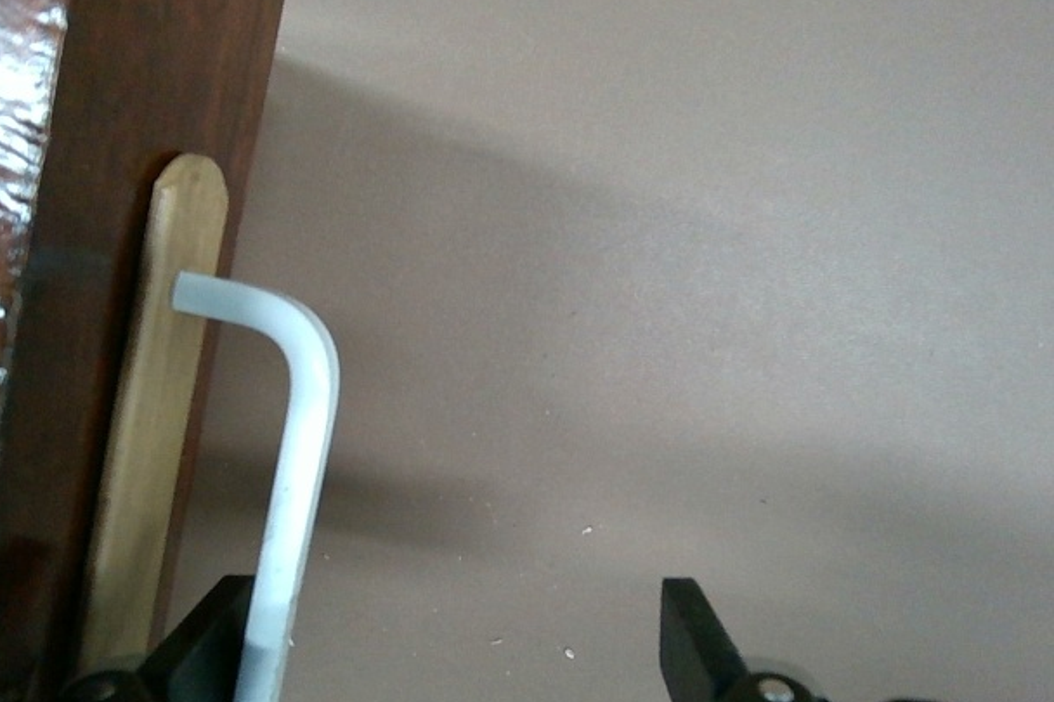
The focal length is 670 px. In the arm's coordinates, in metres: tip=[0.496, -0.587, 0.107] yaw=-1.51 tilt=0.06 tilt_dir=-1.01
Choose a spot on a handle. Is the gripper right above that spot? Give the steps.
Handle: pixel (300, 491)
Where the gripper would land: (465, 492)
Offset right in the image ~ -0.026 m
Offset up in the image ~ 0.043 m
Image right, in the arm's axes = (cos(yaw), sin(yaw)) = (cos(-1.51), sin(-1.51)) = (0.061, -0.998)
Image up, in the arm's axes = (-sin(yaw), cos(yaw)) = (0.998, 0.061)
Move = offset right * image right + offset up * image up = -0.026 * (0.061, -0.998) + 0.043 * (0.998, 0.061) = (0.041, 0.029) m
Goal = tip + move = (0.496, -0.587) + (0.041, 0.029) = (0.537, -0.558) m
Distance to move = sqrt(0.041**2 + 0.029**2) = 0.050 m
Lined up (within 0.02 m)? 0.050 >= 0.02, so no
